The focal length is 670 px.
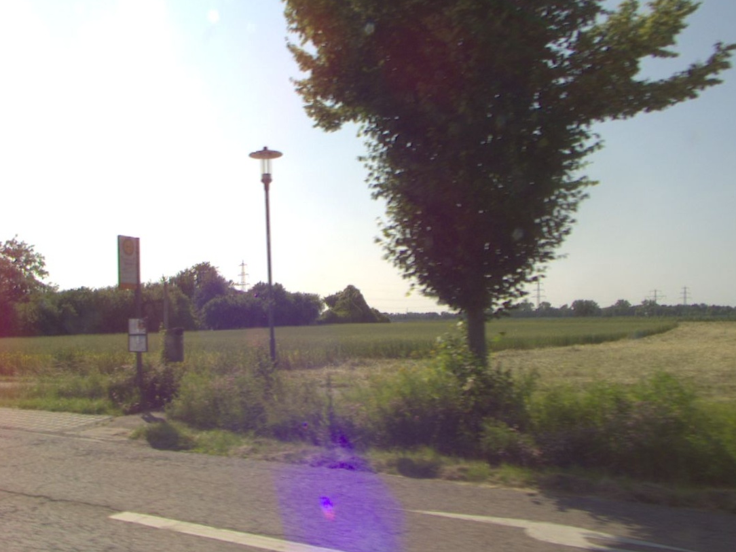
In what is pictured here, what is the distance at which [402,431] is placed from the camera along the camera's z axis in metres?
9.79

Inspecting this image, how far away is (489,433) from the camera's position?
898 cm

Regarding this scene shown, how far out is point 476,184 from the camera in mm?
9200

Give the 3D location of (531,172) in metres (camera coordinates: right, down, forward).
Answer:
(2.13, -1.30, 9.48)

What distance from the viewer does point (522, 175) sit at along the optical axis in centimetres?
862

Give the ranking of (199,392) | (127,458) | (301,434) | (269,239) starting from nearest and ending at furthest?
(127,458)
(301,434)
(199,392)
(269,239)

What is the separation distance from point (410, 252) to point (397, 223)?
0.42 meters

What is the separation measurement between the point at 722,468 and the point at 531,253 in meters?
3.30

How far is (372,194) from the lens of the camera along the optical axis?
1050 cm

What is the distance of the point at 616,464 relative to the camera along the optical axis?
28.2 feet

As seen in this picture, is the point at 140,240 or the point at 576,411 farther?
the point at 140,240

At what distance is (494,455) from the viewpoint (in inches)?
353

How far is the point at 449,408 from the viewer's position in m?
9.61

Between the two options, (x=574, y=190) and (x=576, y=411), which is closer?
(x=576, y=411)

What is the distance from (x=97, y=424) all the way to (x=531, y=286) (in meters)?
7.45

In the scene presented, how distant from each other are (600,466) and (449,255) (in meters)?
3.17

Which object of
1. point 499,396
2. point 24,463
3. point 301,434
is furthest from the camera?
point 301,434

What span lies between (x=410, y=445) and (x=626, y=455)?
108 inches

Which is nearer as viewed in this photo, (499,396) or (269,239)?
(499,396)

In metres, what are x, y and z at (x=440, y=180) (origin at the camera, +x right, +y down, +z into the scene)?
(0.99, -1.27, 9.80)

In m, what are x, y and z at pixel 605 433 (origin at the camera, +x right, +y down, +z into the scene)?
(3.00, 1.95, 8.95)

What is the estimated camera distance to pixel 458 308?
10104 millimetres

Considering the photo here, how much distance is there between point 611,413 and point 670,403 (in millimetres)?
706
